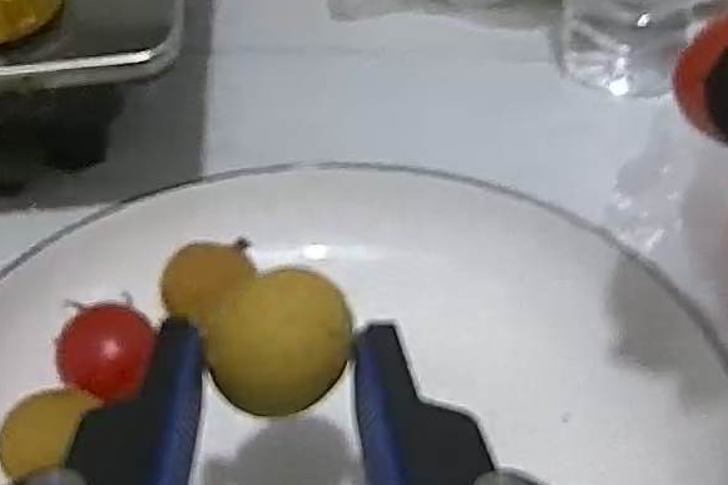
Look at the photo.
In the real world, how wide is the yellow-green fruit seen at [280, 332] in centimetres?
2.4 cm.
Of the small yellow fruit seen at [203, 271] and the yellow-green fruit seen at [280, 332], which one is farther from the camera?
The small yellow fruit.
